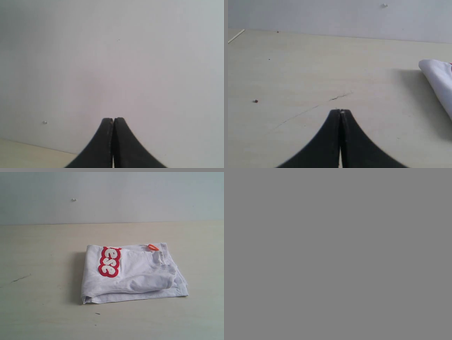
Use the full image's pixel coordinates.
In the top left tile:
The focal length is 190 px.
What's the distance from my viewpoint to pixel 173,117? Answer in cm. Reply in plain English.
Maybe 72.9 cm.
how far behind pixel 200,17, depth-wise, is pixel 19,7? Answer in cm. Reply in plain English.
10.9 cm more distance.
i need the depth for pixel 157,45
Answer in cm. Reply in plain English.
Estimated at 69.1 cm.
